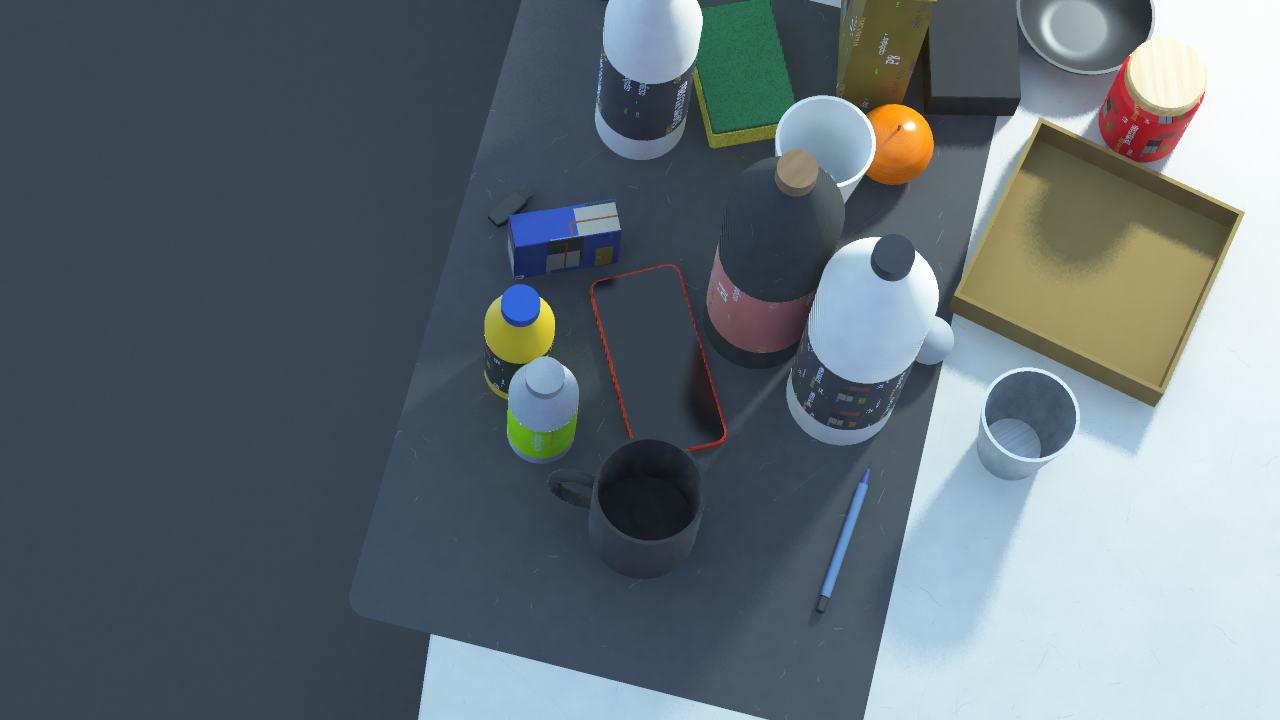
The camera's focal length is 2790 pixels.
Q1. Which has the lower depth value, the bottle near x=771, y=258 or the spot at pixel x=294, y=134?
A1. the bottle near x=771, y=258

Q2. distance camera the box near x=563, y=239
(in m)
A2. 2.22 metres

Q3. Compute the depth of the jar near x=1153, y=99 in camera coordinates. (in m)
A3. 2.26 metres

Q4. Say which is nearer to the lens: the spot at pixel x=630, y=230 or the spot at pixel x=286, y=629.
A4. the spot at pixel x=630, y=230

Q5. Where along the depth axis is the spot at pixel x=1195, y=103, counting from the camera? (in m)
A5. 2.26 metres

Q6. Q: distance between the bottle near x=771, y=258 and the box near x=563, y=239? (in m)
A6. 0.24 metres

